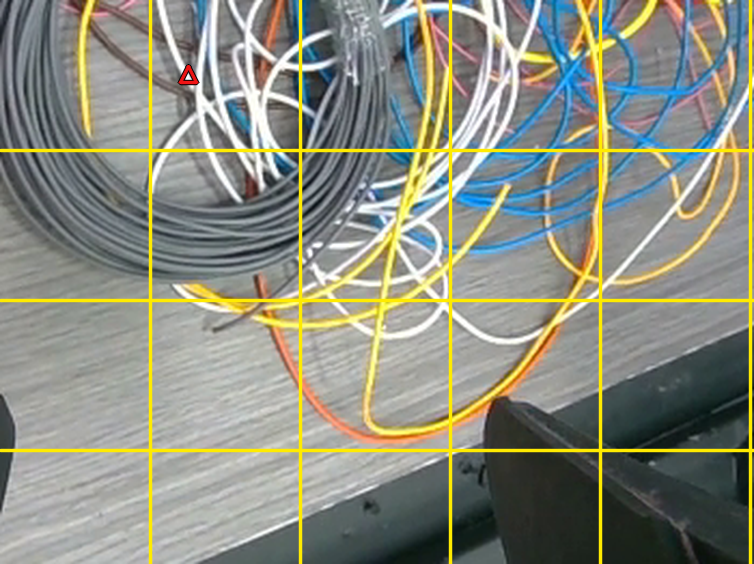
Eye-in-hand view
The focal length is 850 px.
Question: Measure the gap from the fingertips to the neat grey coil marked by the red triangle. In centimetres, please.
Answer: ~13.2 cm.

